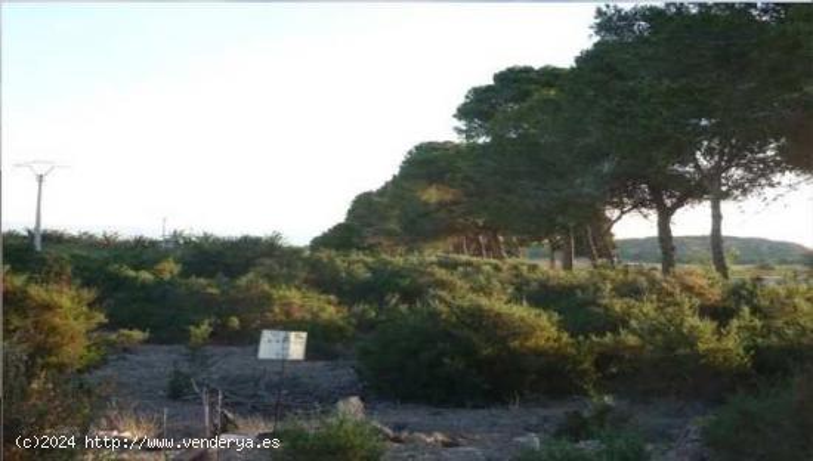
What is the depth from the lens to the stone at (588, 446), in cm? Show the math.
Opposite edges: (577, 445), (601, 445)
Real size parallel to the image plane ≈ 18.7 cm
Size in pixels = 601 − 577 = 24 px
Focal length ≈ 1130 px
Distance = focal length × real size ÷ size in pixels = 1130 × 18.7 ÷ 24 = 880.5 cm
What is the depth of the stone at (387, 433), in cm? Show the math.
Opposite edges: (370, 422), (403, 440)
Real size parallel to the image plane ≈ 33.3 cm
Size in pixels = √((403 − 370)² + (440 − 422)²) = 38 px
Distance = focal length × real size ÷ size in pixels = 1130 × 33.3 ÷ 38 = 990.2 cm
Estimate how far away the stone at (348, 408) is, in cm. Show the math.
Opposite edges: (335, 407), (364, 407)
Real size parallel to the image plane ≈ 28.8 cm
Size in pixels = 364 − 335 = 29 px
Distance = focal length × real size ÷ size in pixels = 1130 × 28.8 ÷ 29 = 1122.2 cm
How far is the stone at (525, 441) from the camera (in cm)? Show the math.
Opposite edges: (512, 440), (540, 445)
Real size parallel to the image plane ≈ 24.5 cm
Size in pixels = √((540 − 512)² + (445 − 440)²) = 28 px
Distance = focal length × real size ÷ size in pixels = 1130 × 24.5 ÷ 28 = 988.8 cm
